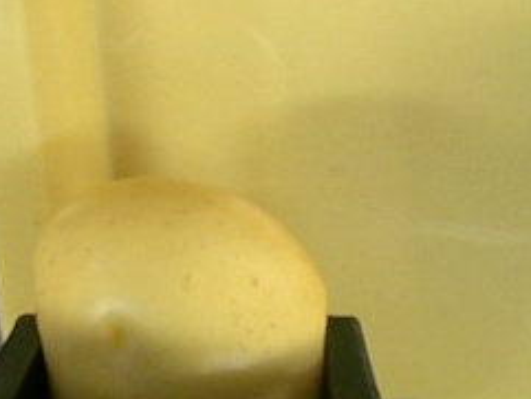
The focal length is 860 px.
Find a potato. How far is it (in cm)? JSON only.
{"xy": [181, 364], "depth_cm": 11.8}
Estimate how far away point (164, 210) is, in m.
0.128
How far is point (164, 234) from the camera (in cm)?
12.4
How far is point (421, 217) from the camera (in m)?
0.212
